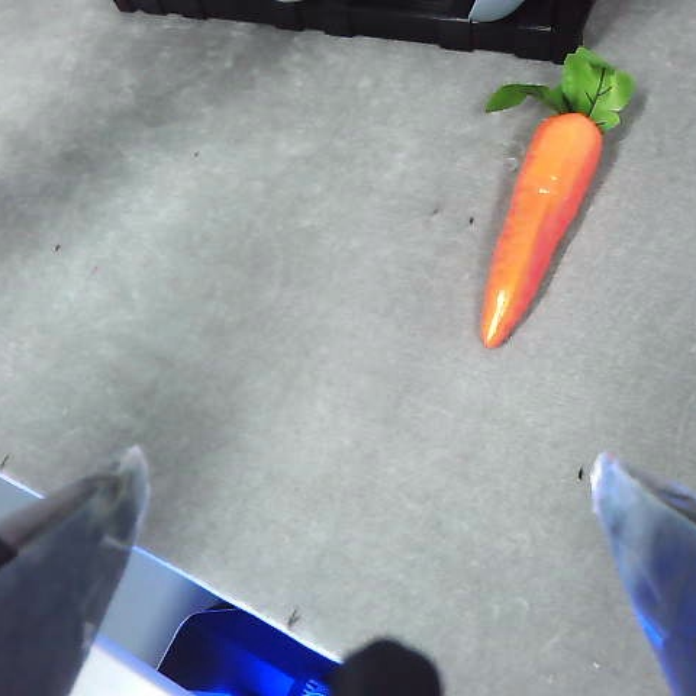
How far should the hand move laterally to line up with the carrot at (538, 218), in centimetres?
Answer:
Right 8.9 cm
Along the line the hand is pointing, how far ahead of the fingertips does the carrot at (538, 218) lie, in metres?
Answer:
0.242 m
